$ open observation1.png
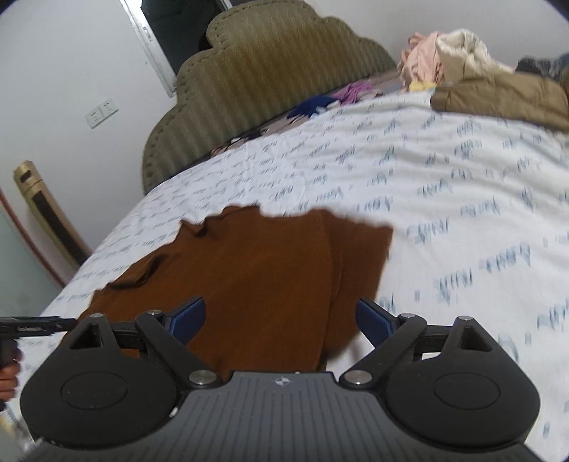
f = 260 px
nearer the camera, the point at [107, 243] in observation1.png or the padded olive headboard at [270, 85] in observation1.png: the point at [107, 243] in observation1.png
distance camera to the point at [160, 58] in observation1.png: 110.9 centimetres
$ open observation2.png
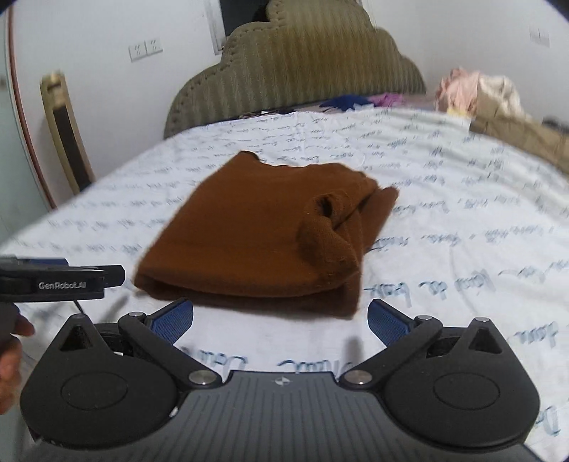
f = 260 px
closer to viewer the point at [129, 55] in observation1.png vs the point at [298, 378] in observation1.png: the point at [298, 378] in observation1.png
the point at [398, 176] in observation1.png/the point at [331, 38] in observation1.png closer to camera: the point at [398, 176] in observation1.png
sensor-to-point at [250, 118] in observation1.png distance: 140.8 centimetres
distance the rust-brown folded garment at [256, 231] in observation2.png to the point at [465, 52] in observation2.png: 241.0 centimetres
